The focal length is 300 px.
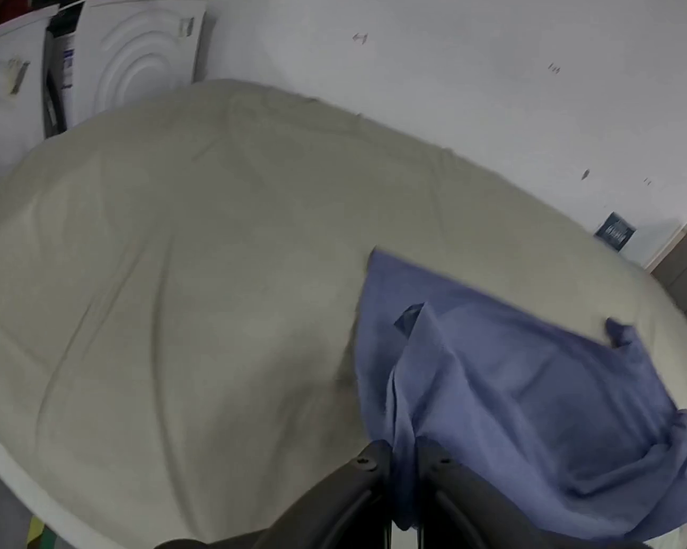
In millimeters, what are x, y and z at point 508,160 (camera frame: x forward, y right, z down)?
(977, 598, -456)

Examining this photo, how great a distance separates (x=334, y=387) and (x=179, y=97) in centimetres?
90.0

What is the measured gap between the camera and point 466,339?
0.291 meters

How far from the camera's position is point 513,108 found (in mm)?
858

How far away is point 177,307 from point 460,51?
1.099 metres

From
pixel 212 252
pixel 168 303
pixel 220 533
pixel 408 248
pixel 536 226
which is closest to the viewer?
pixel 220 533

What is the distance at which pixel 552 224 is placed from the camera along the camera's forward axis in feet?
2.503

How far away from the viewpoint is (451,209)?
0.560m

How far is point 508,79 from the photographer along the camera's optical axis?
80.6cm

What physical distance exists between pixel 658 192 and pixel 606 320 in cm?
98.3

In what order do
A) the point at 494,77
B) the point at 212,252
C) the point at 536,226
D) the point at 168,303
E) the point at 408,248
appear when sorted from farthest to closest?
the point at 494,77 > the point at 536,226 > the point at 408,248 > the point at 212,252 > the point at 168,303

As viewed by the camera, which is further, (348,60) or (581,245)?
(348,60)

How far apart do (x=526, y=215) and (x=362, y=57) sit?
78.8cm

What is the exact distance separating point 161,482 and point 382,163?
65.2cm

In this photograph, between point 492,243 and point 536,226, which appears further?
point 536,226

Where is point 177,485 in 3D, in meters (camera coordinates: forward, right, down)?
(0.158, -0.126, 0.139)

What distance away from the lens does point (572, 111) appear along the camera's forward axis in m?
0.778

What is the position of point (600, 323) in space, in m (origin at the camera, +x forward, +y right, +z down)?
(0.429, 0.491, 0.083)

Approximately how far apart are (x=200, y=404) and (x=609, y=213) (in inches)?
57.96

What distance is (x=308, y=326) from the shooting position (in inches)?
11.04

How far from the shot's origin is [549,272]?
0.504m

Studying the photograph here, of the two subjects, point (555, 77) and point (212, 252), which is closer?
point (212, 252)

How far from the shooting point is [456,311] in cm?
32.3
